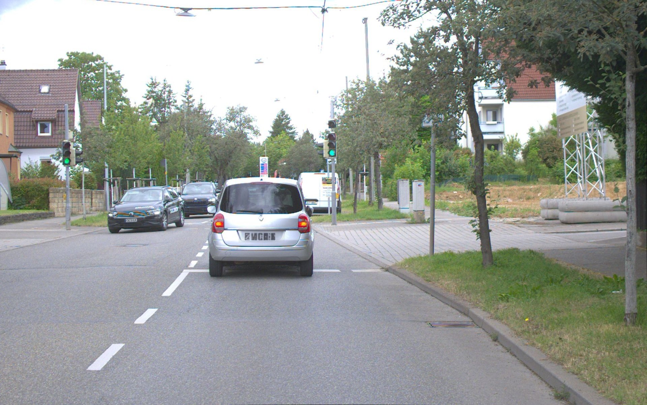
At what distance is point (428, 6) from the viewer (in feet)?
53.1

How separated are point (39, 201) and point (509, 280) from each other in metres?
41.1

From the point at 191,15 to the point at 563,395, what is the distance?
23.6 m

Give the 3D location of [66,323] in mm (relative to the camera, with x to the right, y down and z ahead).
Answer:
(-2724, 1328, 12318)

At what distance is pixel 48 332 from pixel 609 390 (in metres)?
6.09

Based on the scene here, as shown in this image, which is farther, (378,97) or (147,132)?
(147,132)

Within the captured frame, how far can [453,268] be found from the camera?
17779 mm

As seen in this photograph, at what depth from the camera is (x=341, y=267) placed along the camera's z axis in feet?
67.2

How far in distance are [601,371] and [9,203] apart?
47.5m

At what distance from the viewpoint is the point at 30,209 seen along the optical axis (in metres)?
49.0

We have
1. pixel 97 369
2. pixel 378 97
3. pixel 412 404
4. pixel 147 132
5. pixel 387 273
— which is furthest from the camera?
pixel 147 132

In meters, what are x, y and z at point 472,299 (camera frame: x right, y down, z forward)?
(1.83, 1.21, 13.94)

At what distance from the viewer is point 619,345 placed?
31.3 feet

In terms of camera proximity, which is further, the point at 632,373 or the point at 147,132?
the point at 147,132

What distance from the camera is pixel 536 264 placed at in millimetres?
16951

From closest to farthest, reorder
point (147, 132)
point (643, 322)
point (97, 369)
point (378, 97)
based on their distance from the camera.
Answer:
point (97, 369) < point (643, 322) < point (378, 97) < point (147, 132)

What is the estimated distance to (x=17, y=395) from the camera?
8.25 meters

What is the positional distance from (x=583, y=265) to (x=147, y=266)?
7.52m

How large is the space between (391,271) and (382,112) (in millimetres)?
26115

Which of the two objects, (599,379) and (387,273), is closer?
(599,379)

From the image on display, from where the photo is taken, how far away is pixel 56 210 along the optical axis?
5073 centimetres

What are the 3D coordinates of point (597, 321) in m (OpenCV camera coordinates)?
(2.57, 1.14, 10.74)

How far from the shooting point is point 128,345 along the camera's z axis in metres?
10.7
